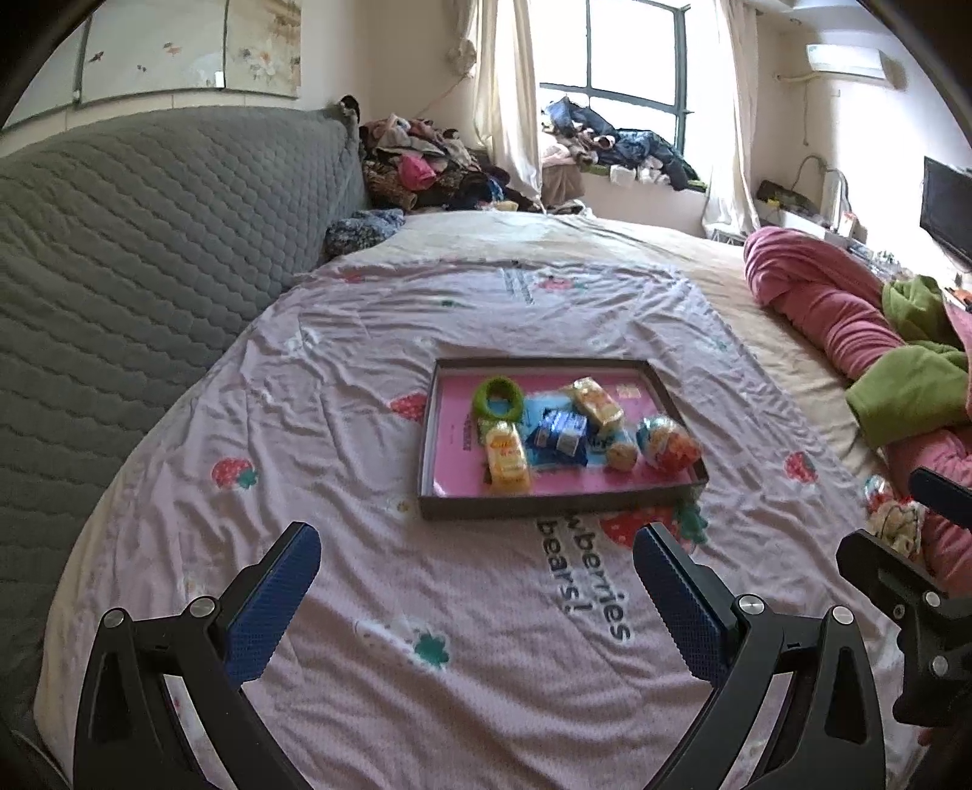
Vertical direction of the grey quilted headboard @ [244, 195] from the blue packet in the frame: up
For the grey quilted headboard @ [244, 195] to get to the blue packet, it must be dragged across the image to the right.
Vertical direction in the photo, the small round snack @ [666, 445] to the grey quilted headboard @ [244, 195]: up.
Left/right direction to push the grey quilted headboard @ [244, 195] to the small round snack: right.
Pushing the small round snack to the grey quilted headboard @ [244, 195] moves it, in depth from the camera, farther
In terms of distance from the viewer, the blue packet is, compared with the grey quilted headboard @ [244, 195], closer.
